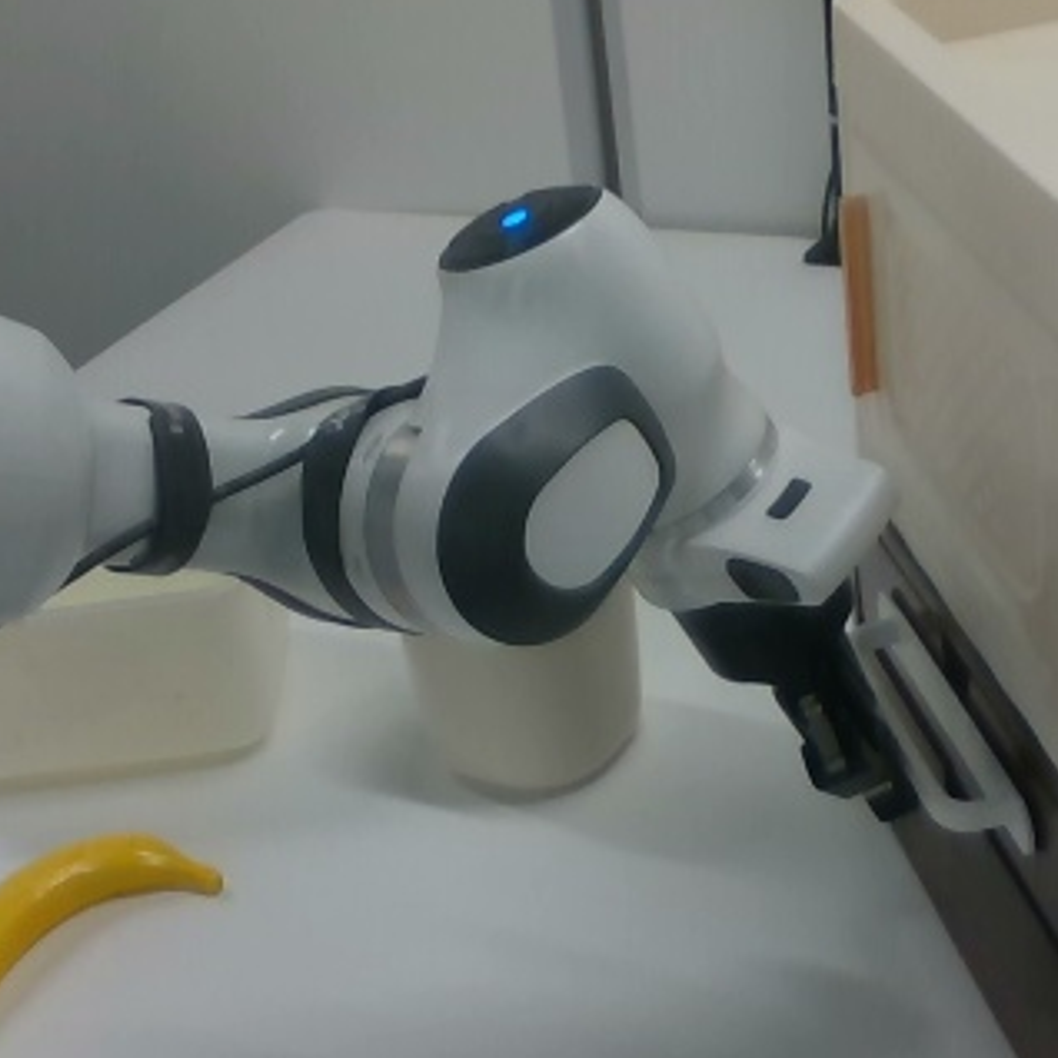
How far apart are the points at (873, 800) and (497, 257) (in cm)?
34.0
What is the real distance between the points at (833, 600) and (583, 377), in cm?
17.6
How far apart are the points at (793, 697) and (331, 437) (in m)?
0.234
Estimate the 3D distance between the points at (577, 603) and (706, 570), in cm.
8.5
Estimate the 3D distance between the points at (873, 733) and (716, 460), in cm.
18.1
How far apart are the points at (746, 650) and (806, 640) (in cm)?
2.6
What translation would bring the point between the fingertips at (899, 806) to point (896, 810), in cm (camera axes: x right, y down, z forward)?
-0.4, 0.0, -1.6
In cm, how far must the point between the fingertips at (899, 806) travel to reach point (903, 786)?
1.9
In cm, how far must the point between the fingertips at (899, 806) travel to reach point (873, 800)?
2.7
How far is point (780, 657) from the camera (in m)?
0.867
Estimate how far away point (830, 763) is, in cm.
87.9
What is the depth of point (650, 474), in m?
0.767
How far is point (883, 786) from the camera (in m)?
0.949
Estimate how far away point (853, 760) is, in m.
0.875
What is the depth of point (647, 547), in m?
0.828
